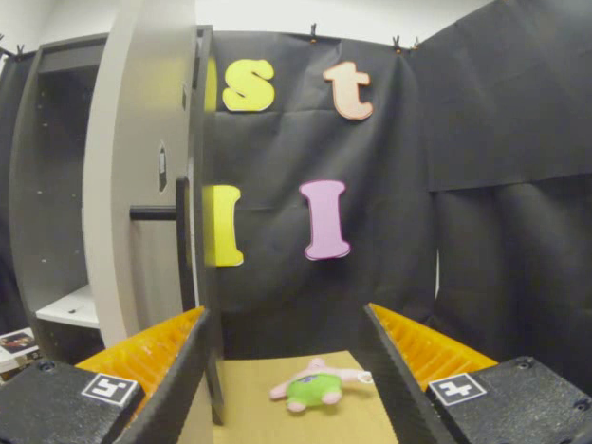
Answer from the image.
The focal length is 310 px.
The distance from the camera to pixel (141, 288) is 16.8 cm.
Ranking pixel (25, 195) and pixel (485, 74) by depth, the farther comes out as pixel (485, 74).
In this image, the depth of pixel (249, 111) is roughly 96.3 cm.
